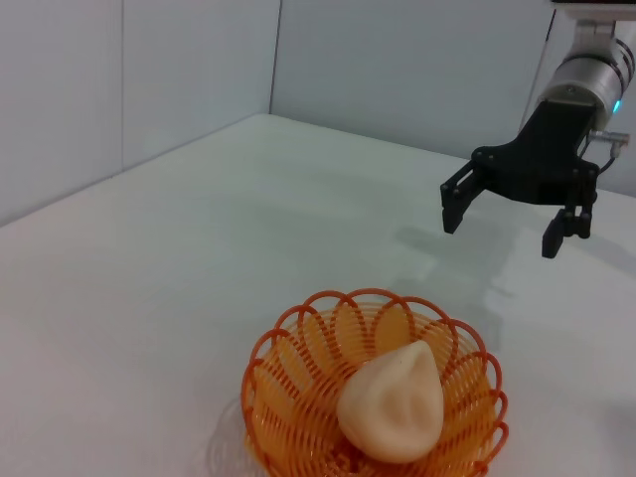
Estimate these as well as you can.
The camera is separated from the point at [332, 440] by 14.0 in.
Relative to the camera, the point at [468, 435] sits at a depth of 14.0 in.
Looking at the point at [44, 156] and the point at [226, 409], what sits nearer the lens is the point at [226, 409].
Measured from the camera, the point at [400, 236] is 24.8 in away.
Taking depth into account, the point at [332, 440] and the point at [173, 369] are 4.5 in apart.
The picture puts the point at [170, 442] at a depth of 13.6 in.
